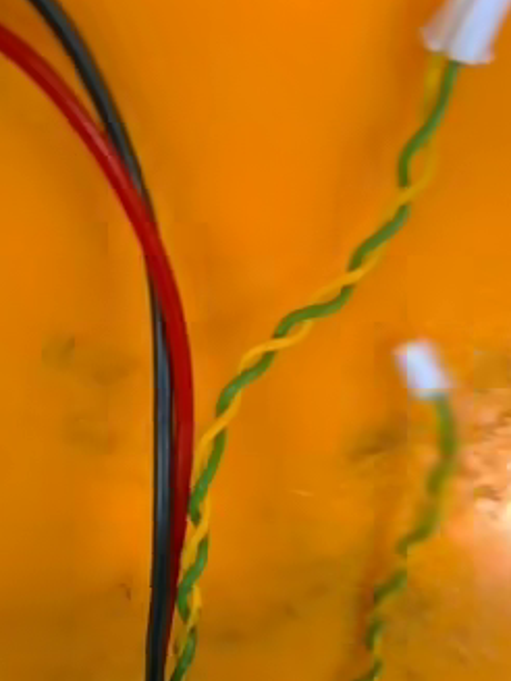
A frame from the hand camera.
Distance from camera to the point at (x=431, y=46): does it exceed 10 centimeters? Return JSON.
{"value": false}

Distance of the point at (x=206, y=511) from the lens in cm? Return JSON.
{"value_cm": 9.8}

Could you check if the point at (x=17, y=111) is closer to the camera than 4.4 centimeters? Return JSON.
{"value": false}

